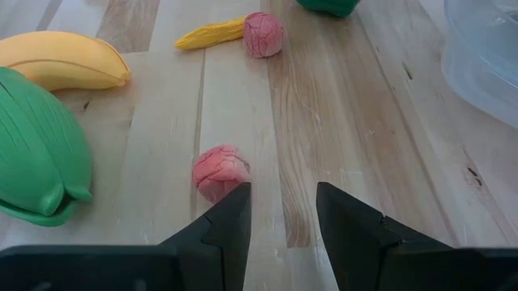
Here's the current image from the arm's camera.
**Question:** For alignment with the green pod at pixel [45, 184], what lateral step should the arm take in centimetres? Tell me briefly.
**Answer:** From here, 10.2 cm to the left.

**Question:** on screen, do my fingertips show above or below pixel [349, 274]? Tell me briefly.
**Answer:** The fingertips appear above pixel [349, 274] in the image.

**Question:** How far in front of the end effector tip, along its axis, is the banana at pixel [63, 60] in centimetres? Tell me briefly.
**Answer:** 6.8 cm along the approach axis.

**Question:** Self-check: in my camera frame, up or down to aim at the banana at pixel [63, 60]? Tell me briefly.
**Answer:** The gripper should go up.

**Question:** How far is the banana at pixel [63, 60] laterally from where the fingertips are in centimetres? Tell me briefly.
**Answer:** Probably 12.8 cm to the left.

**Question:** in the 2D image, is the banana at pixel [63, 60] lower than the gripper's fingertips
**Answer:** No.

